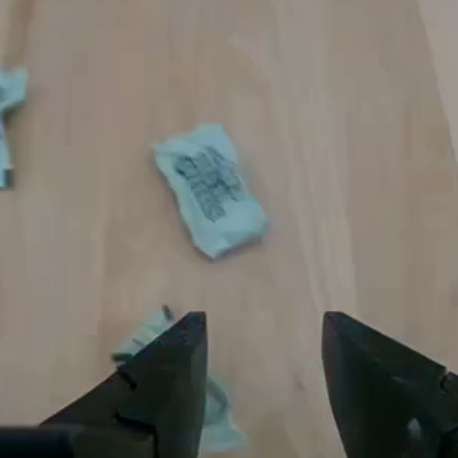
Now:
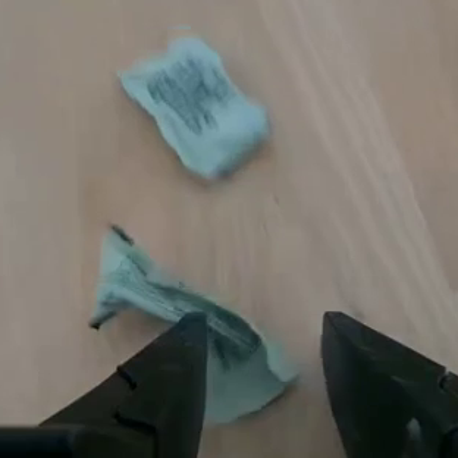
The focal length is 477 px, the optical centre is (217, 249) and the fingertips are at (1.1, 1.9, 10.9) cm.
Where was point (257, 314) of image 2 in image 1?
[229, 380]
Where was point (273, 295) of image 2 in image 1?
[244, 365]
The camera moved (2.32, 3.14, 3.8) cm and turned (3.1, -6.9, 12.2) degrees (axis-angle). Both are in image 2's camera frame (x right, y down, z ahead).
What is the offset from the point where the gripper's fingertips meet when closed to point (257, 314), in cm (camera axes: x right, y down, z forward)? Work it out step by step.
Match in image 1: (229, 380)
Lens distortion: small
Corrected for the turn = (229, 380) rotated by (-3.1, 6.9, -12.2) degrees = (318, 398)
Shift in y = 398 - 314 = 84 px
Pixels from centre = 398 - 249 = 149 px
Depth = (focal length × move down - pixels from centre × move ahead) / shift = (477 × 3.14 - 149 × 3.8) / 84 = (1497.78 - 566.2) / 84 = 931.58 / 84 = 11.1 cm
Right of the camera = (x - centre x) × depth / focal length = (257 - 217) × 11.1 / 477 = 0.9 cm
Down from the camera = (y - centre y) × depth / focal length = (314 - 249) × 11.1 / 477 = 1.5 cm
Offset = (right, down, depth) - fingertips = (0.9, 1.5, 11.1) - (1.1, 1.9, 10.9) = (-0.2, -0.4, 0.2) cm
Between the fingers? yes
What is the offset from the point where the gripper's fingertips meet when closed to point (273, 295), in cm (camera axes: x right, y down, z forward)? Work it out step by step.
Match in image 1: (244, 365)
Lens distortion: small
Corrected for the turn = (244, 365) rotated by (-3.1, 6.9, -12.2) degrees = (330, 380)
Shift in y = 380 - 295 = 85 px
Pixels from centre = 380 - 249 = 131 px
Depth = (focal length × move down - pixels from centre × move ahead) / shift = (477 × 3.14 - 131 × 3.8) / 85 = (1497.78 - 497.8) / 85 = 999.98 / 85 = 11.8 cm
Right of the camera = (x - centre x) × depth / focal length = (273 - 217) × 11.8 / 477 = 1.4 cm
Down from the camera = (y - centre y) × depth / focal length = (295 - 249) × 11.8 / 477 = 1.1 cm
Offset = (right, down, depth) - fingertips = (1.4, 1.1, 11.8) - (1.1, 1.9, 10.9) = (0.3, -0.8, 0.9) cm
Between the fingers? maybe
